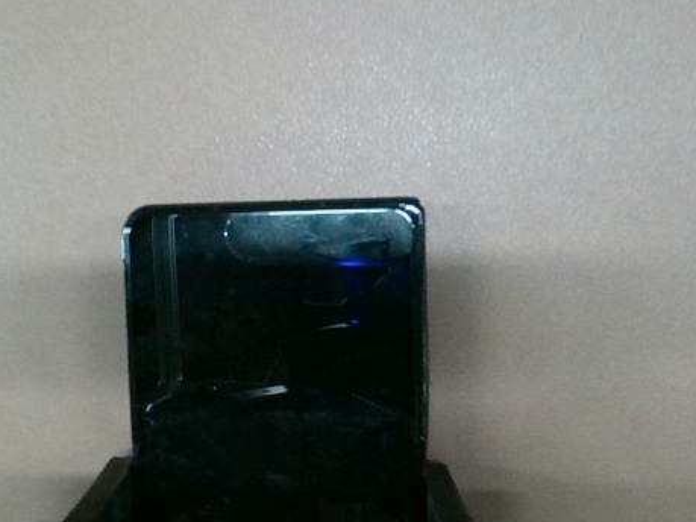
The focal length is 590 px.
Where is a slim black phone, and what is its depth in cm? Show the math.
Position in the image: (278, 383)
Endpoints: (132, 413), (426, 407)
Size in the image = √((426 − 132)² + (413 − 407)²) = 294 px
Actual size ≈ 6.6 cm
Distance = focal length × actual size ÷ size in the image = 590 × 6.6 ÷ 294 = 13.2 cm
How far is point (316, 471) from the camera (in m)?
0.128
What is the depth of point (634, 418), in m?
0.142
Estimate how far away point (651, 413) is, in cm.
14.2
